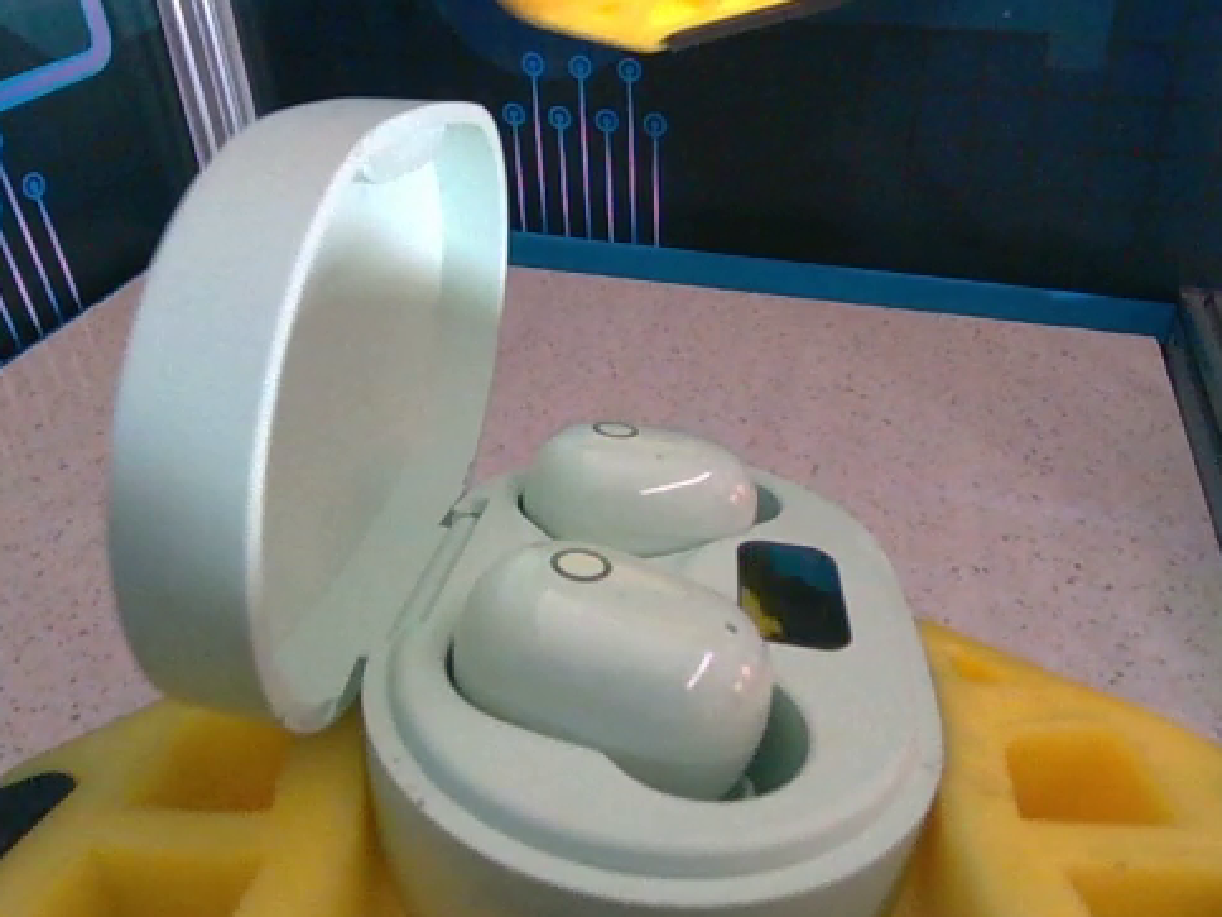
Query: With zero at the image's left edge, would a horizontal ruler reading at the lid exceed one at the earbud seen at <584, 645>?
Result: No.
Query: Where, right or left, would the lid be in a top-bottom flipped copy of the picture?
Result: Left.
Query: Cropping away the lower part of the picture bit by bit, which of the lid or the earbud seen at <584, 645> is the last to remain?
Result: The lid.
